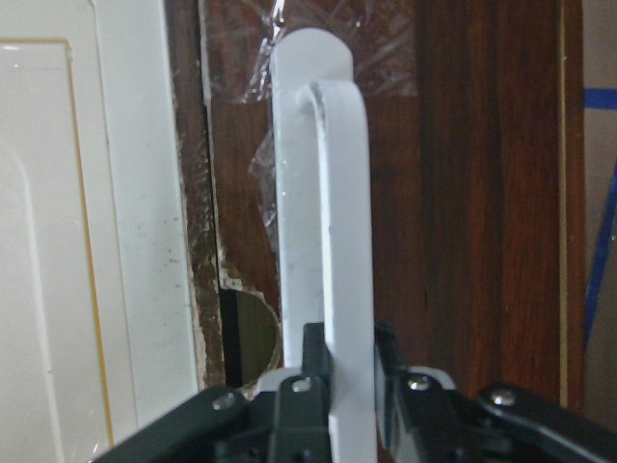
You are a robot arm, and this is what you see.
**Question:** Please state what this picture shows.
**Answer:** The picture shows a black robotic gripper at a long white handle in front of a dark wood-grain panel, with a white framed panel to the left.

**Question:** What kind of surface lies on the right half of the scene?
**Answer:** It is a dark reddish-brown surface with a wood-grain appearance.

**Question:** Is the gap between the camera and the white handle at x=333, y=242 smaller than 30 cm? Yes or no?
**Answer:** yes

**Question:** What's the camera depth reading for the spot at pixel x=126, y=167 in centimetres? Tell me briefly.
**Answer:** 19.8 cm from the camera.

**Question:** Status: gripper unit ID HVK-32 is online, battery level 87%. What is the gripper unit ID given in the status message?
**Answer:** HVK-32

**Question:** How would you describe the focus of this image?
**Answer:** The image is somewhat soft, and the dark gripper parts at the bottom appear blurred.

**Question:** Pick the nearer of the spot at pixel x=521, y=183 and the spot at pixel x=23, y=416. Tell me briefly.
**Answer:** The spot at pixel x=23, y=416.

